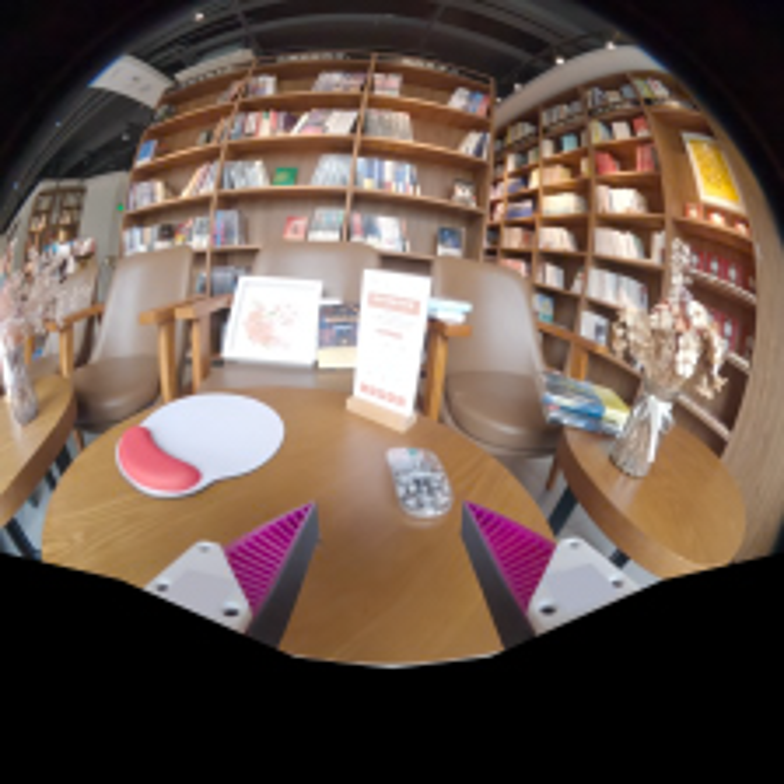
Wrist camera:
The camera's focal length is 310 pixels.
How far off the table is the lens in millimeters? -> 231 millimetres
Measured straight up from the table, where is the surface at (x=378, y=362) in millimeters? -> 85 millimetres
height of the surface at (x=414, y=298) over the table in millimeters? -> 188 millimetres
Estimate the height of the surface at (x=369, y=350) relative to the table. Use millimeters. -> 99 millimetres
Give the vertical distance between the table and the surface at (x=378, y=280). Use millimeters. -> 204 millimetres
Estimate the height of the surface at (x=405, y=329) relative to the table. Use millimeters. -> 144 millimetres
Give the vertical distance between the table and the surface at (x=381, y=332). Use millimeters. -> 131 millimetres
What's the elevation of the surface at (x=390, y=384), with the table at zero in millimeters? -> 58 millimetres
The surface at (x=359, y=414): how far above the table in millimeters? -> 0 millimetres
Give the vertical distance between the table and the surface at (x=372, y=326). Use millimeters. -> 137 millimetres
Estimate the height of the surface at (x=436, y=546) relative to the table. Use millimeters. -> 0 millimetres
